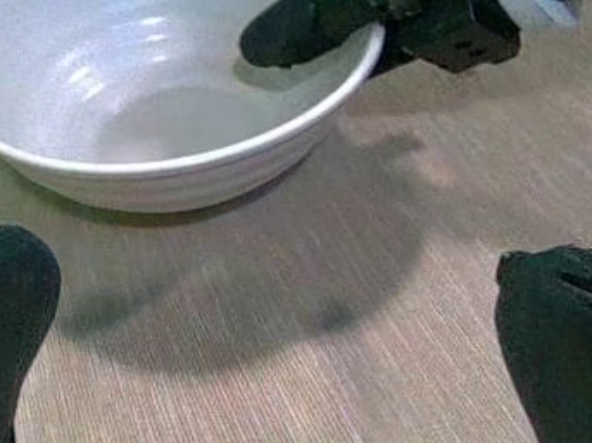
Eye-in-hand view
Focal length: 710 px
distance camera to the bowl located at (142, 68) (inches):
12.9
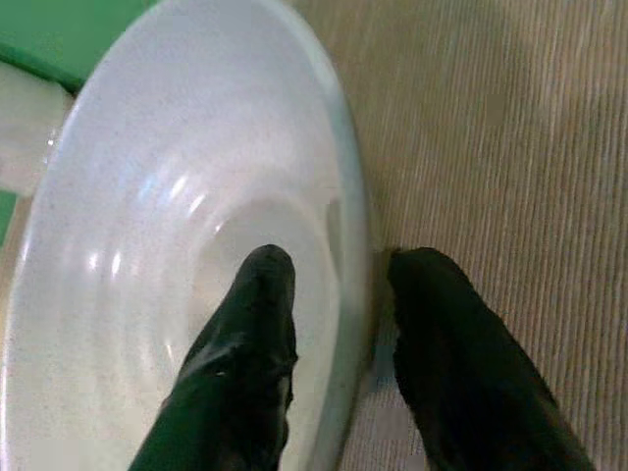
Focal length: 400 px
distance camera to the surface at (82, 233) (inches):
6.9
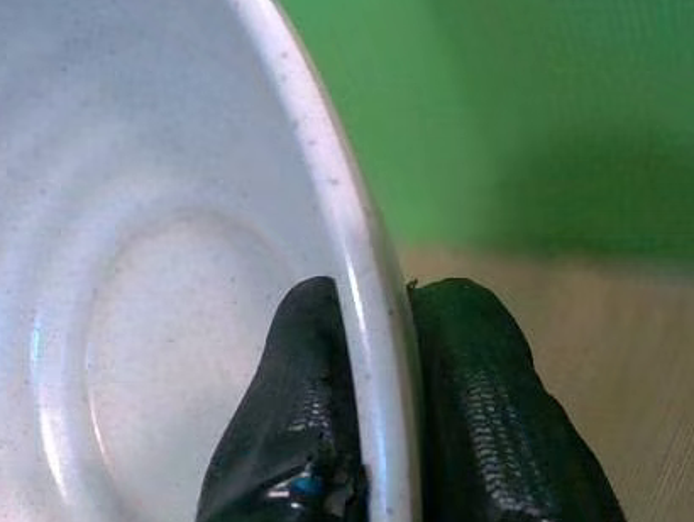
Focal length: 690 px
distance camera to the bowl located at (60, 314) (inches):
5.9
